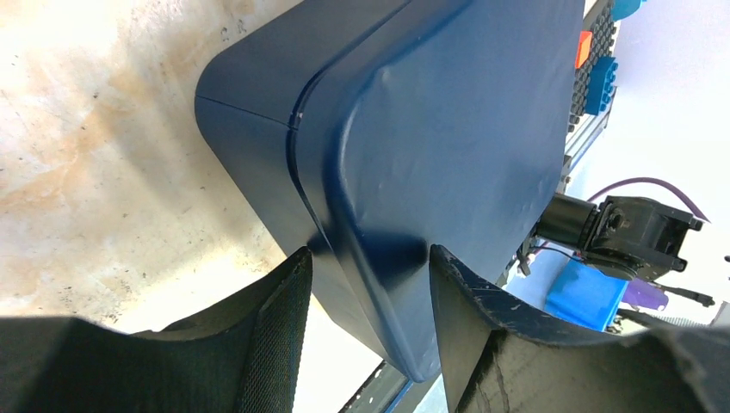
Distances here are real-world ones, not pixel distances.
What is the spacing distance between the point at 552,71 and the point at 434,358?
15.8 cm

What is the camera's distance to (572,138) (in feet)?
1.72

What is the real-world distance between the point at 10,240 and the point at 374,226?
3.98 inches

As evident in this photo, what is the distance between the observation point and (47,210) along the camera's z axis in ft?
0.35

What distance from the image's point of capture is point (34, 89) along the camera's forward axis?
9.5 cm

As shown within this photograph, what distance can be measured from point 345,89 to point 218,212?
0.09 m

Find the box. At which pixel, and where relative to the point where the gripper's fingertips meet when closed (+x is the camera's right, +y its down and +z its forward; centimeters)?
(430, 120), offset (1.8, -4.6, -3.4)

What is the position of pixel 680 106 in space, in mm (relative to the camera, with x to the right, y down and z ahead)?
(487, -158, 578)

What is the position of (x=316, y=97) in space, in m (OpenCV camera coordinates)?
(-0.013, -0.027, 0.091)

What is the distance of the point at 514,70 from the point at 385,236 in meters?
0.09

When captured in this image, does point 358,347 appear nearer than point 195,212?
No

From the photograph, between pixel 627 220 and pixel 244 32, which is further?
pixel 627 220

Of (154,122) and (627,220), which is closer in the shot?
(154,122)

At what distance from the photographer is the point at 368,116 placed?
93 mm

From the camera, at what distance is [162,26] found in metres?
0.11

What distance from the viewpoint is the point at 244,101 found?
103 millimetres

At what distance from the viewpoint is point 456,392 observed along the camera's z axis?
10.0 centimetres

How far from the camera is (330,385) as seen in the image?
0.845 ft
